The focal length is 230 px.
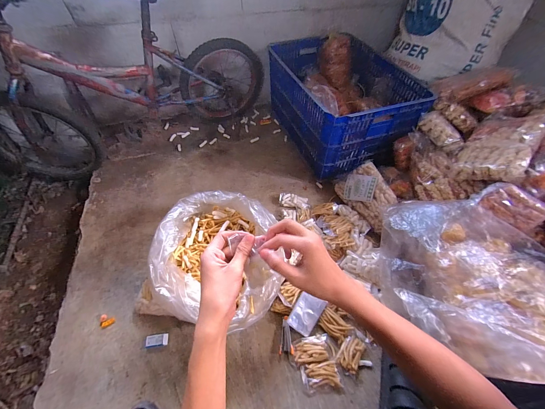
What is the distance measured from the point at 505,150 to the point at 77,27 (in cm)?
143.1

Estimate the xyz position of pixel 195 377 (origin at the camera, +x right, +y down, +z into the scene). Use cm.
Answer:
(-9.2, 20.8, 28.3)

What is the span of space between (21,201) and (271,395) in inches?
46.03

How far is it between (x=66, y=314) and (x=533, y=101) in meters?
1.49

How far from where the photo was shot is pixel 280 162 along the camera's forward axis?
103.3 cm

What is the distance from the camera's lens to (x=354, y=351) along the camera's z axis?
2.031 ft

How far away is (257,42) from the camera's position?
39.76 inches

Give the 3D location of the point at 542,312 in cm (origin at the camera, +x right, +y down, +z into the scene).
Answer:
(53.1, 21.3, 46.0)

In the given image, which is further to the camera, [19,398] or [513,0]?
[513,0]

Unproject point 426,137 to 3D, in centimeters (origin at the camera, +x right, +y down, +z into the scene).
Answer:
(53.9, -23.3, 81.8)

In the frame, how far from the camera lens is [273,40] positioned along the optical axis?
3.348 feet

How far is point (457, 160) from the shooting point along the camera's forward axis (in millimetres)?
723

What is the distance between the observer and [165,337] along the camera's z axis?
62.2 cm

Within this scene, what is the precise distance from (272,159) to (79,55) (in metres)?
0.83

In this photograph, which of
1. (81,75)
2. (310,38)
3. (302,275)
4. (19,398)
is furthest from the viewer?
(310,38)

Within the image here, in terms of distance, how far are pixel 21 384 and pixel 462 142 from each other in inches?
56.41

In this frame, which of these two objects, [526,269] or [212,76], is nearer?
[526,269]

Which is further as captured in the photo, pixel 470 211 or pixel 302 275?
pixel 470 211

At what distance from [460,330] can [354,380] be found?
280 millimetres

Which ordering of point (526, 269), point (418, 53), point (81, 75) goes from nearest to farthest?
point (526, 269) < point (81, 75) < point (418, 53)

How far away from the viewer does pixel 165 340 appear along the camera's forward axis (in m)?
0.62

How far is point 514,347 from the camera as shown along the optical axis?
42.8 cm

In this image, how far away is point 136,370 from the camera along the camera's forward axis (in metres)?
0.59
